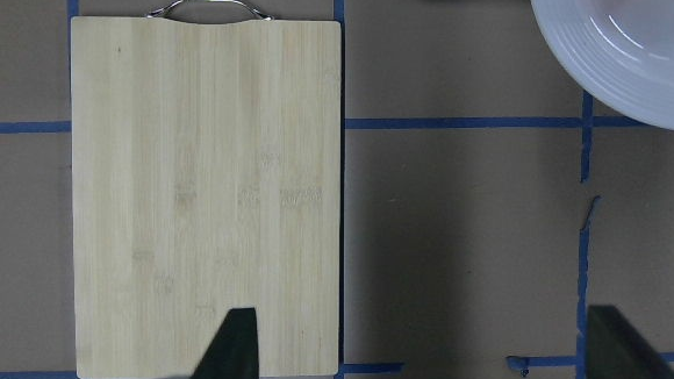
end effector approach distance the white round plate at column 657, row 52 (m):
0.25
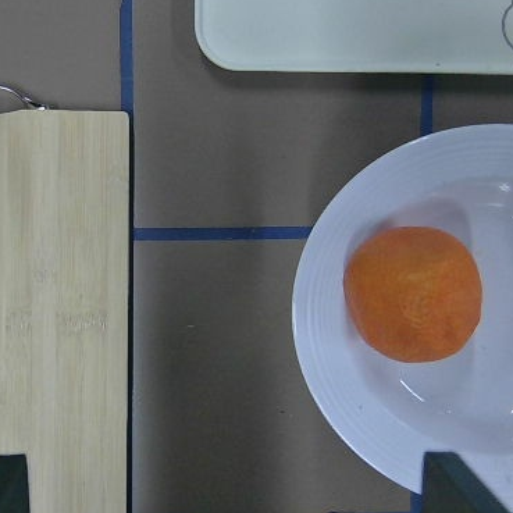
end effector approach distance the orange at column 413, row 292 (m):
0.29
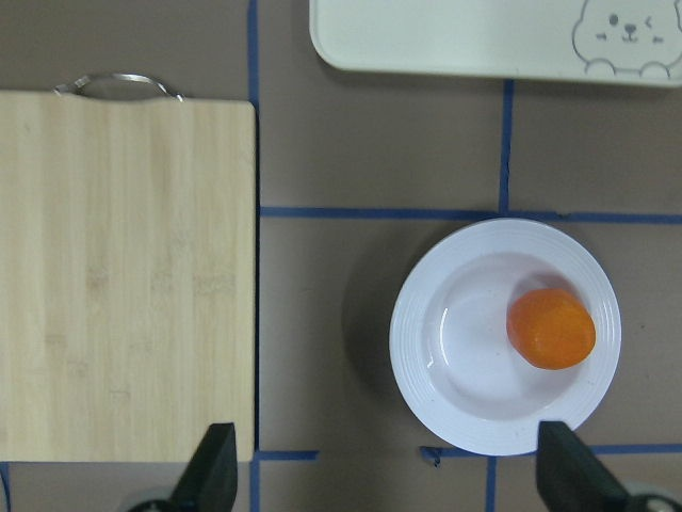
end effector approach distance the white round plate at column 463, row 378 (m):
0.32
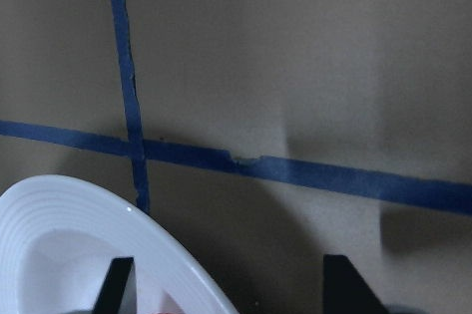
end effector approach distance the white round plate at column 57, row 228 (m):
0.07
